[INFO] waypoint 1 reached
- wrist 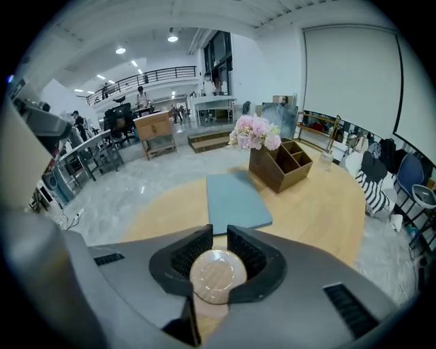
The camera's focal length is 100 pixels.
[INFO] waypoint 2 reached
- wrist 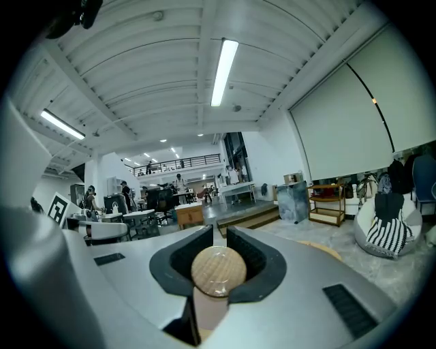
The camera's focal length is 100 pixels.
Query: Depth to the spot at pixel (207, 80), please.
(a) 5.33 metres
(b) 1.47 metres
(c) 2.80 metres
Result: b
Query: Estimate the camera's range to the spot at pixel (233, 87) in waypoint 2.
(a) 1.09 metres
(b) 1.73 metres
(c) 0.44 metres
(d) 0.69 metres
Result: b
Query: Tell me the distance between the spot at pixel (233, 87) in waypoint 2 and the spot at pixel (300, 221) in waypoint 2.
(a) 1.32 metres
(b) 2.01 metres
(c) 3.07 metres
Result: c
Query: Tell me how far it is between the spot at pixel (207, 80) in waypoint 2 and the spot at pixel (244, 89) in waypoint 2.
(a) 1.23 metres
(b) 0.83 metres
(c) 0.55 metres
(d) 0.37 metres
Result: b
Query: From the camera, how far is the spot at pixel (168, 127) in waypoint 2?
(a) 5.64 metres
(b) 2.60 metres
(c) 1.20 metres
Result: b
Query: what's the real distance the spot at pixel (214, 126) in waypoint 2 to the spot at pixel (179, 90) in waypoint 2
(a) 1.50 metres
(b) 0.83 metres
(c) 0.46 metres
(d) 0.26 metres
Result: a
